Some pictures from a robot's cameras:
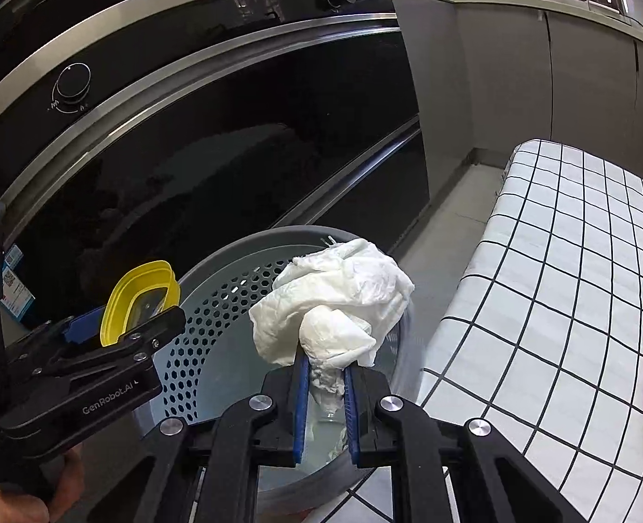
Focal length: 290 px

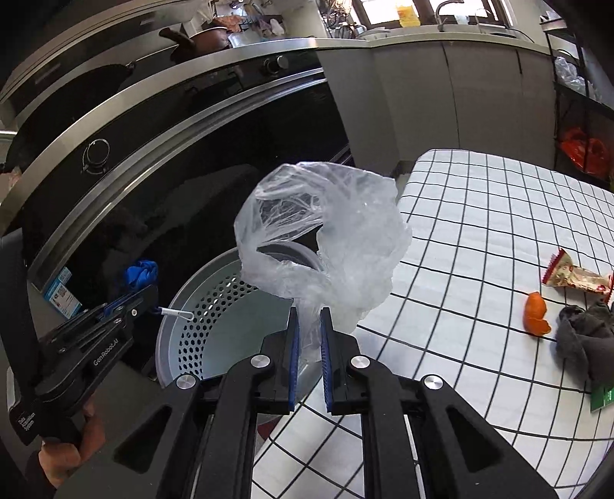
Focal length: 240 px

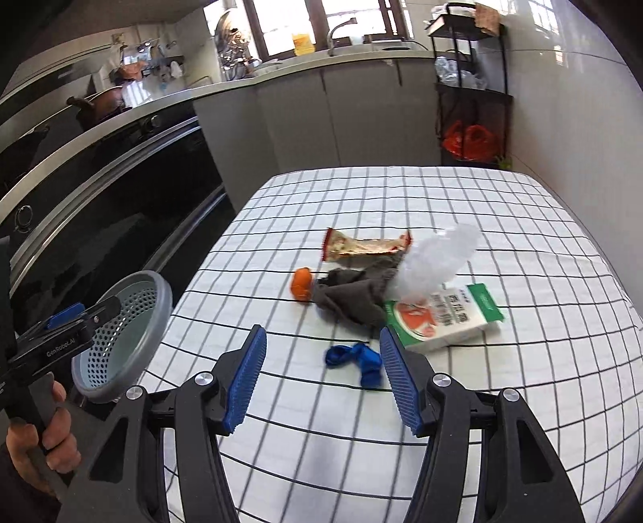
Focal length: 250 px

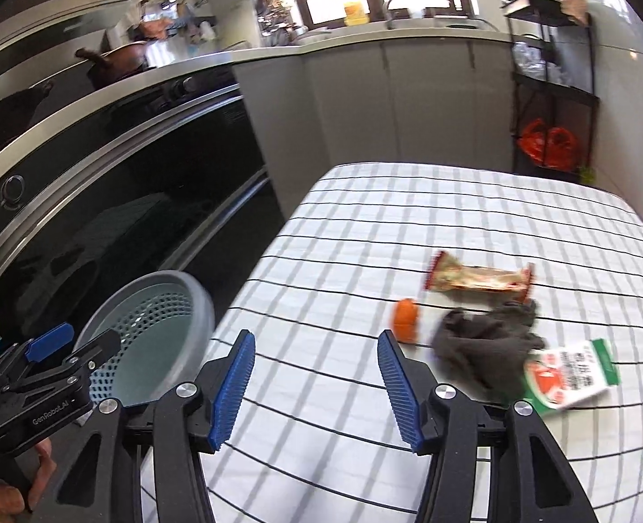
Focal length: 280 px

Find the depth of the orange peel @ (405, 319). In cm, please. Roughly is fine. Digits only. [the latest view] 23
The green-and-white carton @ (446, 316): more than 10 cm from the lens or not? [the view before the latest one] Yes.
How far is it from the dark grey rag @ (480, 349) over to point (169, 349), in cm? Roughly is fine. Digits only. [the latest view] 47
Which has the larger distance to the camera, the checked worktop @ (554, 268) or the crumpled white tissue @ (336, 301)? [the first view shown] checked worktop
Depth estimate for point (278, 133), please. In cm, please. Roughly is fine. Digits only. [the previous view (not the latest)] 114
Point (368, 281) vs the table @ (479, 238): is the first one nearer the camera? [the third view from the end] Yes.
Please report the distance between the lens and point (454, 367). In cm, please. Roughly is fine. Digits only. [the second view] 16
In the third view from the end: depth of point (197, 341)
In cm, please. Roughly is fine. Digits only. 35
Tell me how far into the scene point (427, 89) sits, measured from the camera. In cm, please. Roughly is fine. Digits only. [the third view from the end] 77
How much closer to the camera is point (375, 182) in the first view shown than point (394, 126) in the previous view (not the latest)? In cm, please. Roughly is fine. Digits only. 37
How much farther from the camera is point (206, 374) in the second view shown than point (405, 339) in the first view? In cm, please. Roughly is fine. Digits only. 15
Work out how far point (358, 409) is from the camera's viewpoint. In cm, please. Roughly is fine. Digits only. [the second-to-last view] 18
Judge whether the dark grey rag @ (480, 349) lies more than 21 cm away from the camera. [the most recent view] No.
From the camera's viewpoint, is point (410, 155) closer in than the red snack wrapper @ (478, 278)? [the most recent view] No.
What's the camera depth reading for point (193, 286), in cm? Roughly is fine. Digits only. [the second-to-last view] 35
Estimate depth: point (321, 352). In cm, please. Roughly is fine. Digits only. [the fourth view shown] 25
